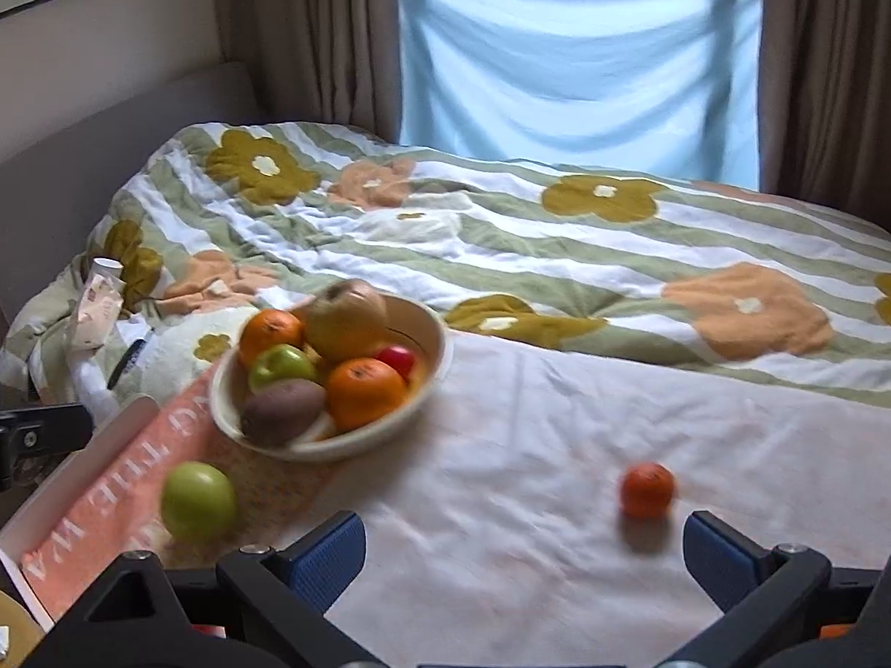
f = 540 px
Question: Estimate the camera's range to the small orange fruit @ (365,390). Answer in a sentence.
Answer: The distance between the lens and the small orange fruit @ (365,390) is 36.2 centimetres.

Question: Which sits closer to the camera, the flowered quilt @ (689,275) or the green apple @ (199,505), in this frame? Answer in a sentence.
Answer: Comparing the flowered quilt and the green apple @ (199,505), the smaller distance from the camera belongs to the green apple.

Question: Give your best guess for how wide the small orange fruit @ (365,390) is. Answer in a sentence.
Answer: A grasp on the small orange fruit @ (365,390) requires a jaw opening of about 5.5 centimetres.

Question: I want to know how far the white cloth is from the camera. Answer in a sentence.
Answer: The distance between the lens and the white cloth is 31.4 centimetres.

